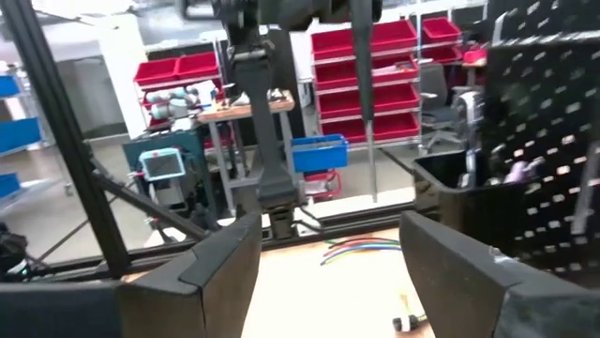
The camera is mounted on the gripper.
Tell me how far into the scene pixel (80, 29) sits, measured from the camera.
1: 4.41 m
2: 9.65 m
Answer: 1
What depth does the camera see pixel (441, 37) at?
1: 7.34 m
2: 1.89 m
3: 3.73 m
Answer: 3
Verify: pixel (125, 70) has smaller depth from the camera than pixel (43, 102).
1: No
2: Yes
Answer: 1
